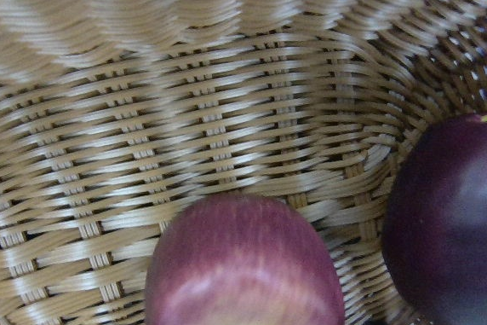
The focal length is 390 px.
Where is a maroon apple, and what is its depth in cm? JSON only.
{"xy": [444, 225], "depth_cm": 13.5}
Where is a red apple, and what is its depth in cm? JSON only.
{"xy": [244, 310], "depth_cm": 12.5}
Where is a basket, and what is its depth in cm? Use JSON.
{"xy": [155, 156], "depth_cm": 16.9}
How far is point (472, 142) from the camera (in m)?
0.130
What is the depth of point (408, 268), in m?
0.150
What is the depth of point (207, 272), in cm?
12.8
